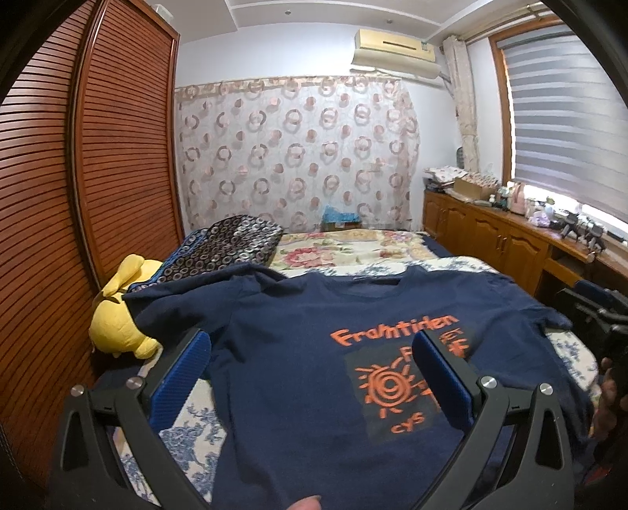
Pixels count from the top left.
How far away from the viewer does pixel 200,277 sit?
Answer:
Roughly 0.331 m.
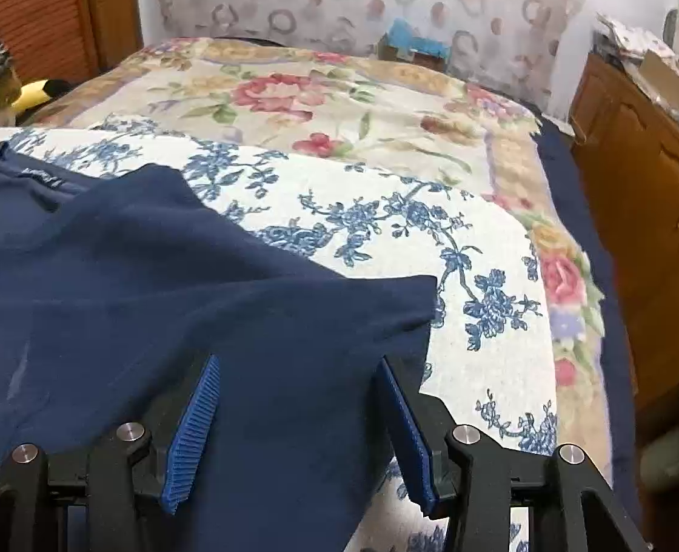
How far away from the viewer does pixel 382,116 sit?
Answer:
Roughly 0.847 m.
